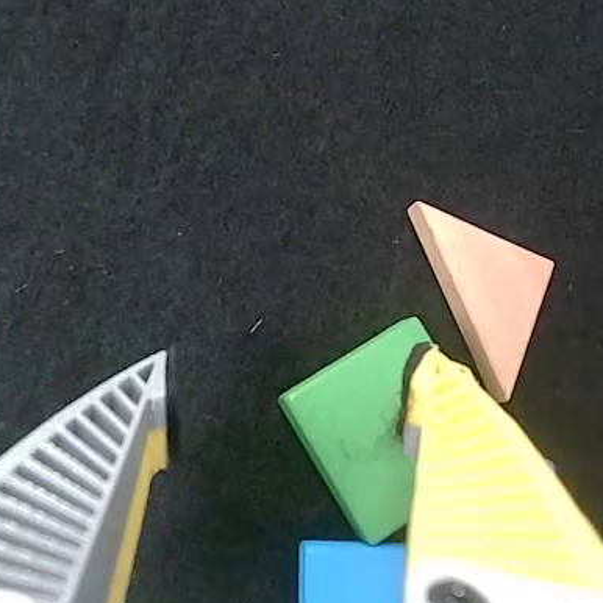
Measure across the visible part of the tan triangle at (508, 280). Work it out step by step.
Actual size ~ 2.7 cm
Endpoints: (450, 307), (551, 261)
Apparent size = sqrt((551 - 450)**2 + (307 - 261)**2) = 111 px
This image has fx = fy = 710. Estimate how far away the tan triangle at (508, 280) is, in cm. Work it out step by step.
Depth = focal length * actual size / apparent size = 710 * 2.7 / 111 = 17.3 cm
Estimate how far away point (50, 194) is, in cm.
16.3
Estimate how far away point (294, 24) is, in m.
0.18
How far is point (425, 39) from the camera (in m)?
0.18
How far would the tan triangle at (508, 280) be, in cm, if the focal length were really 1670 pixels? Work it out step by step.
Depth = focal length * actual size / apparent size = 1670 * 2.7 / 111 = 40.6 cm
